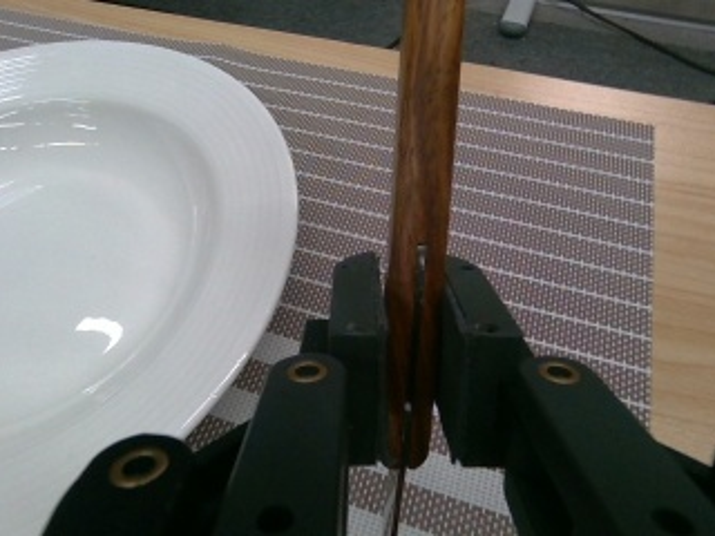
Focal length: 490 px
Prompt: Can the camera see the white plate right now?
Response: yes

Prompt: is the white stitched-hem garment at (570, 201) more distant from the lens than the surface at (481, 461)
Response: I don't see the white stitched-hem garment anywhere in the frame.

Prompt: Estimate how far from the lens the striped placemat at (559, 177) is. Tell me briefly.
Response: Around 20.6 cm.

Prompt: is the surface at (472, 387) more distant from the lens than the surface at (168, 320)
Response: no

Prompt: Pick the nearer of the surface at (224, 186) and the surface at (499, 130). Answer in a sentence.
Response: The surface at (224, 186) is in front.

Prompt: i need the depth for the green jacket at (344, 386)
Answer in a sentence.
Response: I can't see the green jacket here.

